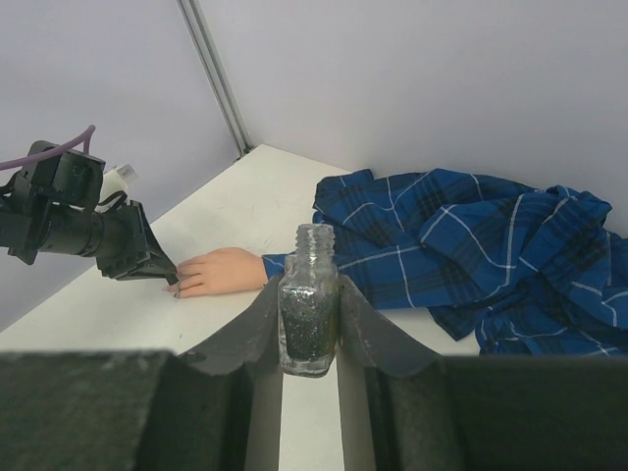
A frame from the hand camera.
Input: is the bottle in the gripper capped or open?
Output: open, no cap on
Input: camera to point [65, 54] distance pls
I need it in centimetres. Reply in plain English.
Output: The z-distance from the camera to point [65, 54] is 63.1 centimeters.
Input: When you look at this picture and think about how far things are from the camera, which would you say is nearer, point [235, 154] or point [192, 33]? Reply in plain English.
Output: Depth-wise, of point [235, 154] and point [192, 33], the nearer is point [192, 33].
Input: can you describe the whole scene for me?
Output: a dark gripper is holding a small clear glass bottle with a threaded neck above a white table. behind it there's a bunched-up blue checked fabric with a fake-looking hand sticking out of a sleeve, and another black robot gripper reaches in from the left to the fingertips. plain pale walls surround the table.
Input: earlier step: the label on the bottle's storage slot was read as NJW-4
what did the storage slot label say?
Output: the storage slot label said NJW-4.
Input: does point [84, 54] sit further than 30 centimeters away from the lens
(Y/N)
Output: Y.
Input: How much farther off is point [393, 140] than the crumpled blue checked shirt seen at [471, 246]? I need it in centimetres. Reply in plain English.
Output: In this image, point [393, 140] is behind the crumpled blue checked shirt seen at [471, 246] by roughly 18.7 centimeters.
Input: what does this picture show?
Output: a gripper holding a little uncapped glass bottle while a second robot arm is at the fingers of a model-like hand on a white table.
